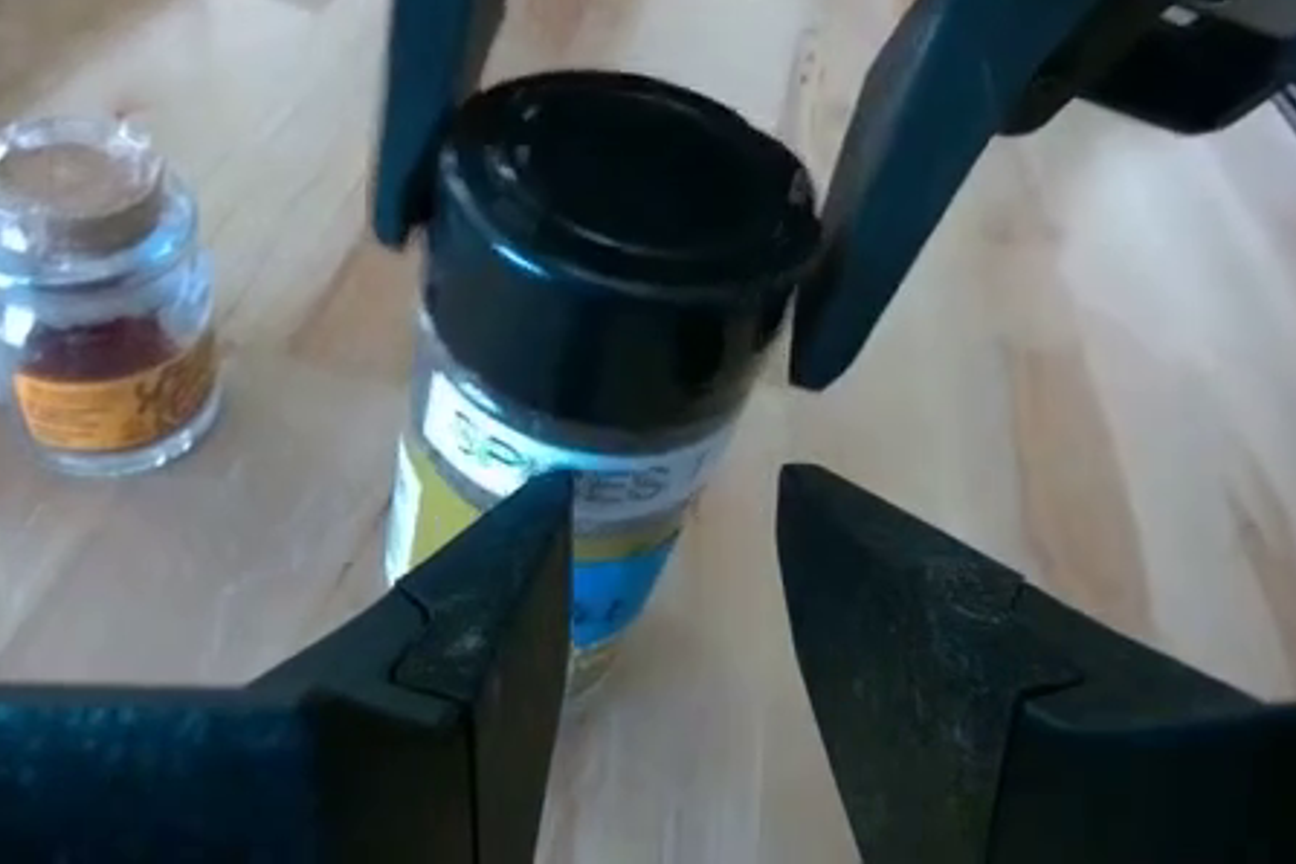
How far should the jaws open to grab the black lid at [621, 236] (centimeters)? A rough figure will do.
Approximately 4 cm.
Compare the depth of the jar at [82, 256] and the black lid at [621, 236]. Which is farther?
Farther: the jar
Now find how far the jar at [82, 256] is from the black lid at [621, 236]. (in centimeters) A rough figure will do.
Estimated: 10 cm.
